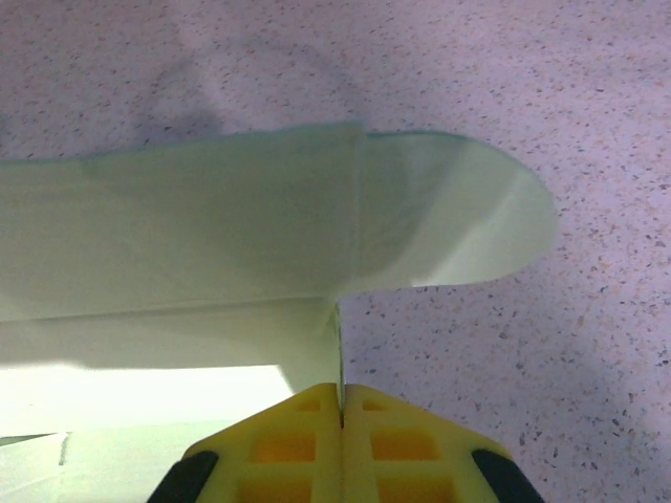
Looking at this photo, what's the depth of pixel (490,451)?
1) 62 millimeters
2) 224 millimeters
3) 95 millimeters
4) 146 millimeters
1)
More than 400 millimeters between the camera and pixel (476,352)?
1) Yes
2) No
2)
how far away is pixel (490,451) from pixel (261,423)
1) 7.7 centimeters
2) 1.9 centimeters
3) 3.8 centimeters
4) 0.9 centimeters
3)
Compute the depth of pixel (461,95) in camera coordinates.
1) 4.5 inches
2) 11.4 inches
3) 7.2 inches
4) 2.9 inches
2)
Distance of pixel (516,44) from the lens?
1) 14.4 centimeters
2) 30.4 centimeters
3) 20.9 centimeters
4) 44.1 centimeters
2)
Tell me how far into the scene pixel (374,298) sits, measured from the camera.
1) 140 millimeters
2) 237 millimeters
2)
